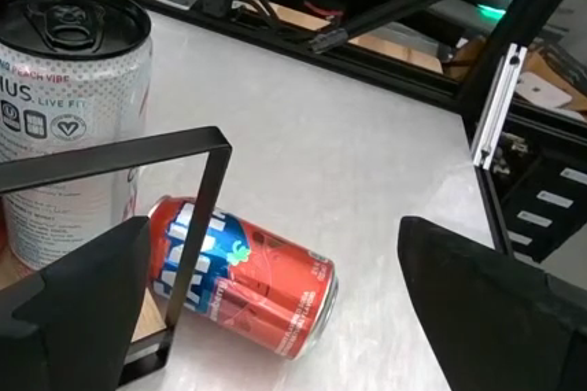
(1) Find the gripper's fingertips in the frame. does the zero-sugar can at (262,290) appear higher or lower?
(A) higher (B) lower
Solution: (B) lower
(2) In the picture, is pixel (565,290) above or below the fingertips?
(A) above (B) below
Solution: (B) below
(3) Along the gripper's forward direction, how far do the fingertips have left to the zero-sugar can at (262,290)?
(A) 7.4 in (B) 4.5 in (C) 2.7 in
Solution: (B) 4.5 in
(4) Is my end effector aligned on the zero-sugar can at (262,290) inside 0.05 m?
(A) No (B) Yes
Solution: (A) No
